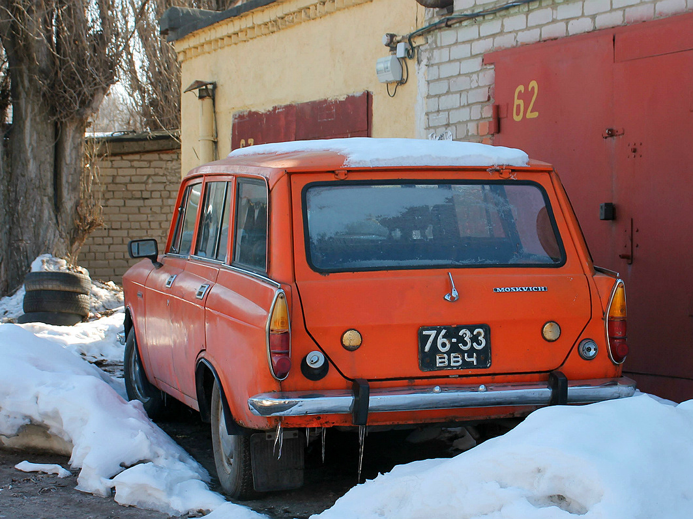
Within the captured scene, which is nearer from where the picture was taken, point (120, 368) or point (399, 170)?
point (399, 170)

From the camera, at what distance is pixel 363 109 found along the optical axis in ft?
33.9

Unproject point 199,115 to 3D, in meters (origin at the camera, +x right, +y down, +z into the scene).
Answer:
(-2.29, -2.24, 13.90)

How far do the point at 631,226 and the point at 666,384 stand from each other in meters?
1.23

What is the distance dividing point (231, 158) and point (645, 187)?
3.32 meters

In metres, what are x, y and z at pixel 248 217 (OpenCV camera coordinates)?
(-0.51, -0.22, 4.66)

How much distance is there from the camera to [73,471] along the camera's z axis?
16.7 feet

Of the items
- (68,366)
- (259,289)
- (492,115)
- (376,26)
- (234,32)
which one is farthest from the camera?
(234,32)

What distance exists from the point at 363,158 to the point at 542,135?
150 inches

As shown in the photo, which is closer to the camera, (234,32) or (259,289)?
(259,289)

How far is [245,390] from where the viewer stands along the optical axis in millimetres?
4055

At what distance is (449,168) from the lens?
454 cm

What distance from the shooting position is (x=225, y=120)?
44.1 ft

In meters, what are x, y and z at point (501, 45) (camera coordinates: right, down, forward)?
(1.45, -2.01, 8.40)

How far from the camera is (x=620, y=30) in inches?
280

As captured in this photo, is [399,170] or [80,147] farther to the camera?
[80,147]

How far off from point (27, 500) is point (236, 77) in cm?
927

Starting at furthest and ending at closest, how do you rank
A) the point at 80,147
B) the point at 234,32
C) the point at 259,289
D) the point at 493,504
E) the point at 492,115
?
the point at 80,147 > the point at 234,32 > the point at 492,115 > the point at 259,289 > the point at 493,504

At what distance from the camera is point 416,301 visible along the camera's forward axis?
13.6 feet

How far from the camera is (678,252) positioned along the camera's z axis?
260 inches

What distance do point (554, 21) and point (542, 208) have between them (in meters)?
3.80

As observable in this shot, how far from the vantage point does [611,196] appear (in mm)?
7122

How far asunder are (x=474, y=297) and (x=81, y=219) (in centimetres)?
1325
